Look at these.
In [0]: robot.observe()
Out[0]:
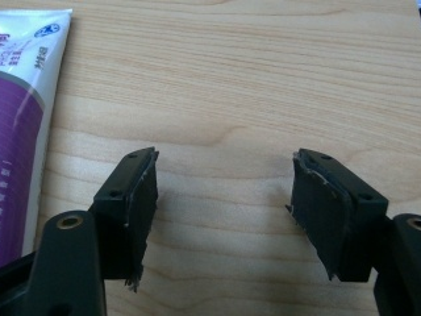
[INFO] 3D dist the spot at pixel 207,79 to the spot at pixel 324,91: 0.056 m
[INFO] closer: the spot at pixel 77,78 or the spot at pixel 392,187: the spot at pixel 392,187
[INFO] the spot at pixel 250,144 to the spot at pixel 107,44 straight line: 0.095 m
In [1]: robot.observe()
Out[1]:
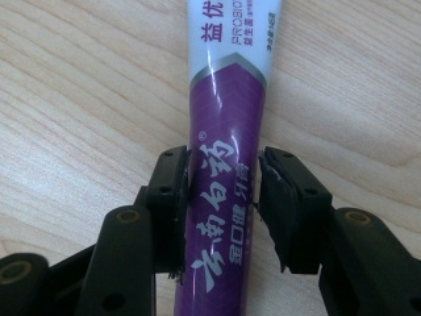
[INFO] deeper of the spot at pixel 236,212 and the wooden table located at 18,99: the wooden table located at 18,99
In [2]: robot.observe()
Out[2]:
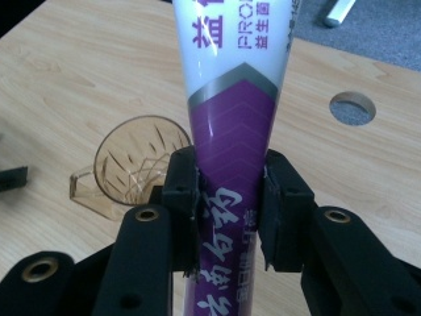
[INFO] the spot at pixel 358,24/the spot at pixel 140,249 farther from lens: the spot at pixel 358,24
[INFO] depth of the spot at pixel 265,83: 0.078 m
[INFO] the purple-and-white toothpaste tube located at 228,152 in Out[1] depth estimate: 0.105 m
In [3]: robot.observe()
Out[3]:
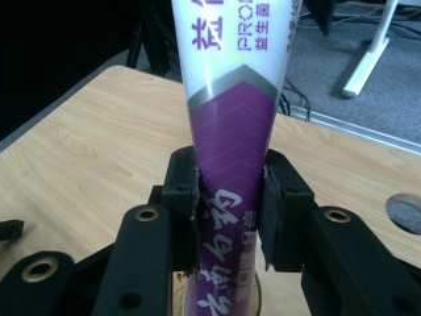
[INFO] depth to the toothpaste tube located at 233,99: 0.078 m
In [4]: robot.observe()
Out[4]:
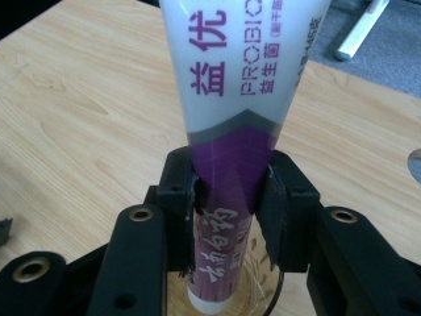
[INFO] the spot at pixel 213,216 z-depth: 0.095 m
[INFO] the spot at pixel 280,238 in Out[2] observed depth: 0.080 m
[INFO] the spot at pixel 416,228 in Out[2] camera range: 0.270 m
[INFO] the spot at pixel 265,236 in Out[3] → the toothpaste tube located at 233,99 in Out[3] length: 0.043 m
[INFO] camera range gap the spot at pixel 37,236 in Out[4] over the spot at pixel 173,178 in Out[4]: 0.161 m
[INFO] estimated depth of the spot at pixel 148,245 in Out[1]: 0.061 m
